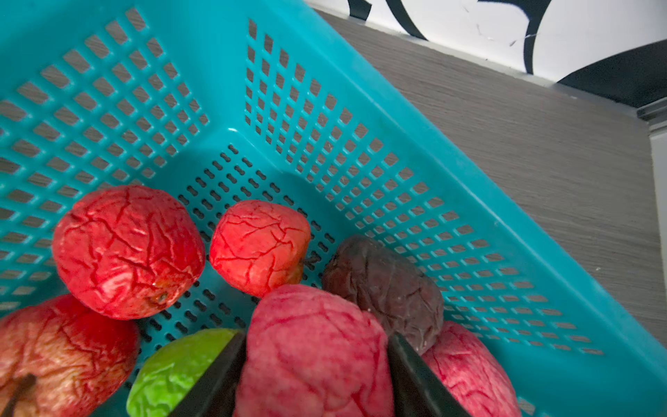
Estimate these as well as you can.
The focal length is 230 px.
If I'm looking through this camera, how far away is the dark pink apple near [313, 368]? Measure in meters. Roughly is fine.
The dark pink apple near [313, 368] sits about 0.07 meters away.
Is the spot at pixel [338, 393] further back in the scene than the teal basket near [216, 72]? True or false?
False.
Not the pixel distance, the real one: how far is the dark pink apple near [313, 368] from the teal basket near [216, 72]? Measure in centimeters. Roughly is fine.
About 16 centimeters, straight-line.
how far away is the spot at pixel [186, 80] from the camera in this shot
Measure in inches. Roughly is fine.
Roughly 6 inches from the viewpoint.
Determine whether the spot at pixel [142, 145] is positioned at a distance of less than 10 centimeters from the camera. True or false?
False.
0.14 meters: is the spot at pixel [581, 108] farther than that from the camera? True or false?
True.
